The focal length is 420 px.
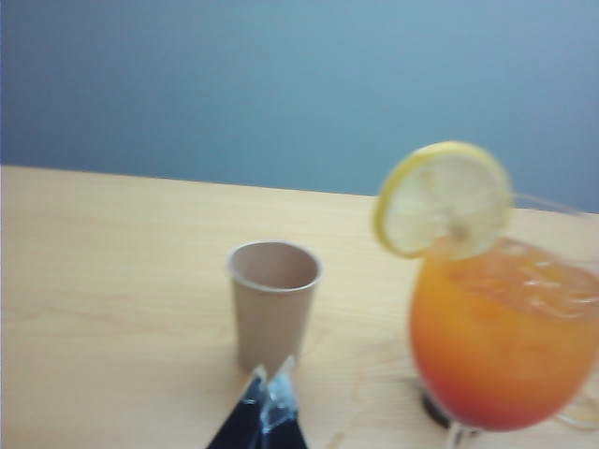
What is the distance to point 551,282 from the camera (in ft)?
0.522

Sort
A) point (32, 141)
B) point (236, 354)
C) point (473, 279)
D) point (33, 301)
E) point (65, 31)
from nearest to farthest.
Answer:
point (473, 279), point (236, 354), point (33, 301), point (65, 31), point (32, 141)

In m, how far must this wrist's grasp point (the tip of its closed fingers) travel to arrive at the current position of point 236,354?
0.285

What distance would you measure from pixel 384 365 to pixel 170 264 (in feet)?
0.858

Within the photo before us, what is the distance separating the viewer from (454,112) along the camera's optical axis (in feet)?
2.242

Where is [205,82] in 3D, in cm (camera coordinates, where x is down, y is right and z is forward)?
(-22.0, -15.7, 65.7)

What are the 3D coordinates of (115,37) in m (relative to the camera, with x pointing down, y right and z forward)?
(-0.275, -0.281, 0.625)

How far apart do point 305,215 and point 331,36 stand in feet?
0.878

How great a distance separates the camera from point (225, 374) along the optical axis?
343mm

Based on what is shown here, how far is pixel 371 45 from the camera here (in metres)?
0.635

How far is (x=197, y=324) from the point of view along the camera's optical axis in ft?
1.298

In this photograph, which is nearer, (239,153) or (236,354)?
(236,354)

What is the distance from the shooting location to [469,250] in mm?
176

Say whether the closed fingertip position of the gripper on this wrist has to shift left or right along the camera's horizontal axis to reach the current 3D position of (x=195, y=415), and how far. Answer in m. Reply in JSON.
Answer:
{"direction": "left", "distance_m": 0.071}

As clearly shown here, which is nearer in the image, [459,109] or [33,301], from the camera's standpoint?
[33,301]

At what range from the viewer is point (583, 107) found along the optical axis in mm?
683

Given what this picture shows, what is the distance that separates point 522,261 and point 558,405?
0.057 metres

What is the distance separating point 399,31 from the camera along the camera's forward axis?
0.626 m

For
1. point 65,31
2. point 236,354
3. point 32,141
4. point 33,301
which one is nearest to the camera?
point 236,354

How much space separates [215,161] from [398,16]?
1.178 ft

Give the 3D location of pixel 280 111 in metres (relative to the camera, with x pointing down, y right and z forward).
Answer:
(-0.182, -0.043, 0.678)

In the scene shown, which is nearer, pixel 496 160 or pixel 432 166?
pixel 432 166

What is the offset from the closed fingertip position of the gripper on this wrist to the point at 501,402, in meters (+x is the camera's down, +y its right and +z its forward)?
(0.029, 0.082, 0.066)

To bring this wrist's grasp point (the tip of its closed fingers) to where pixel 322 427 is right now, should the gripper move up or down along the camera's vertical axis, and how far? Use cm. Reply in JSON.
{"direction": "down", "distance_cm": 10.8}

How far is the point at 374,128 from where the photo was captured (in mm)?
694

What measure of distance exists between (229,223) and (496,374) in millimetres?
477

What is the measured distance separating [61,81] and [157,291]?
0.423 metres
